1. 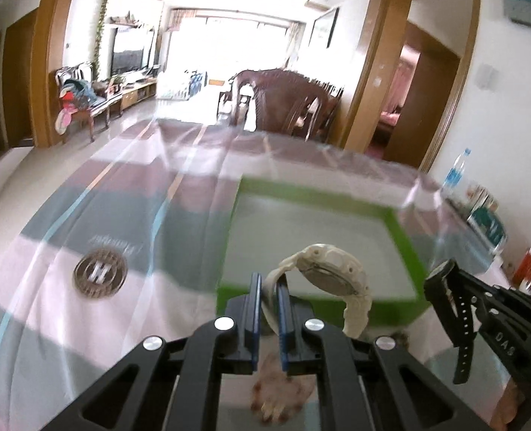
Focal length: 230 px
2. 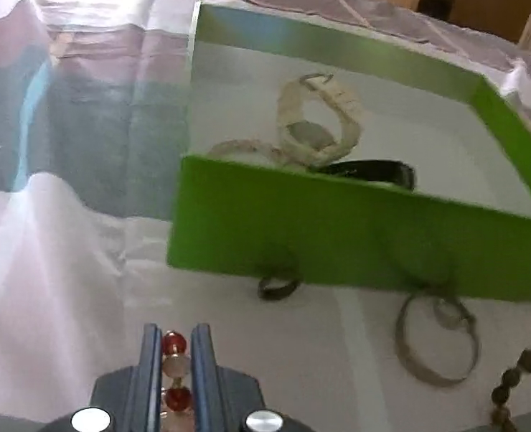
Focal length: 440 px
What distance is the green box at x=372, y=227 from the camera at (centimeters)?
21.2 cm

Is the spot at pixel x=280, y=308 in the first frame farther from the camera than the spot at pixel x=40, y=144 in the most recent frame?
no

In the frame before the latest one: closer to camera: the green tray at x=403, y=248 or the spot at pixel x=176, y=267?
the spot at pixel x=176, y=267

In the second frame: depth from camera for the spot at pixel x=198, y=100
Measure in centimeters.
33.8 cm

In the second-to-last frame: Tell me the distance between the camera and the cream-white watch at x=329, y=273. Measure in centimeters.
11.9 cm

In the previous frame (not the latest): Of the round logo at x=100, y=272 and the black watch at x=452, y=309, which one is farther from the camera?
the round logo

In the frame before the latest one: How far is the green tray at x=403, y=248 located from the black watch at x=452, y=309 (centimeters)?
21.6 cm

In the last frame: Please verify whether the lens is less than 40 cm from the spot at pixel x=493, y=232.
yes

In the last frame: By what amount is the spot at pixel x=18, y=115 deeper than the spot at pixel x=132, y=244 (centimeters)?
5.4 cm

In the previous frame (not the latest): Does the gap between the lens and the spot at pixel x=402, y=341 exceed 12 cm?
yes

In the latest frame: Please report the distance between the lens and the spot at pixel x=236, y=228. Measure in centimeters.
20.6 cm

